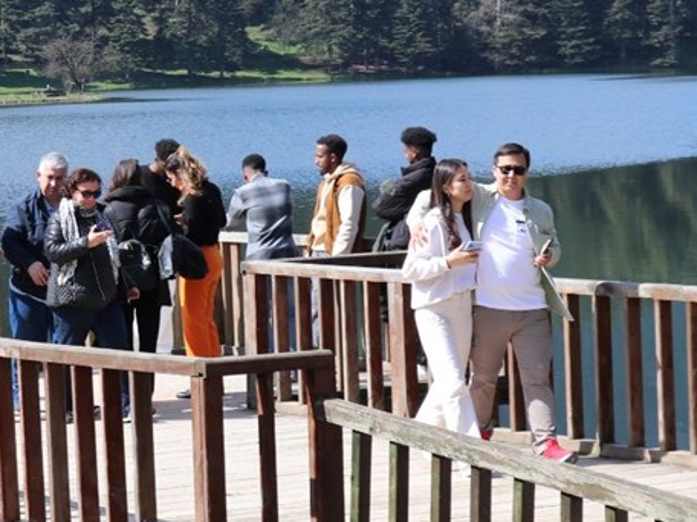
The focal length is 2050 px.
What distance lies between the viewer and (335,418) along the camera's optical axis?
8015 millimetres

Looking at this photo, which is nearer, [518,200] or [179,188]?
[518,200]

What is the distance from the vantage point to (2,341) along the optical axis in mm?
8953

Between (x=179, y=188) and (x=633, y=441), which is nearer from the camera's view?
(x=633, y=441)

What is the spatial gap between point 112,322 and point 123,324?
125mm

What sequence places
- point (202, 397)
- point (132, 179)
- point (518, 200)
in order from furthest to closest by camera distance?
point (132, 179) > point (518, 200) > point (202, 397)

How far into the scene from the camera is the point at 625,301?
10.5m

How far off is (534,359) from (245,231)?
4.41 m

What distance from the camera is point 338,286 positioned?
12315 millimetres

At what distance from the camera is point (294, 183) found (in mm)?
49630

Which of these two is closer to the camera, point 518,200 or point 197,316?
point 518,200

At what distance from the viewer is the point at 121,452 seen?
8516 millimetres

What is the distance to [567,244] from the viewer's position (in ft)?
119

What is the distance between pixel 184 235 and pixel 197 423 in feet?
15.1

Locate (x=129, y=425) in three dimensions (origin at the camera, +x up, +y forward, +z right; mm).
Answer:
(-1019, 12628, -1356)

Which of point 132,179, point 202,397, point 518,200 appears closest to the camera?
point 202,397

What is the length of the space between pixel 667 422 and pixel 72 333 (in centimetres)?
329

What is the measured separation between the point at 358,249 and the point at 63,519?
5.37 m

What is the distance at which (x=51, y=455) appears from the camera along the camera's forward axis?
9.00 meters

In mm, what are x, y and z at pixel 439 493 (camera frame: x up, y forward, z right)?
(-896, 7945, 347)

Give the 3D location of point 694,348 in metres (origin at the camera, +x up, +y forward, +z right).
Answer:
(-0.44, 10.55, 1.73)

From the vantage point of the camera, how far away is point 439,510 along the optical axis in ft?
26.0

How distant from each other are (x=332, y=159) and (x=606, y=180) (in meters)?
36.8
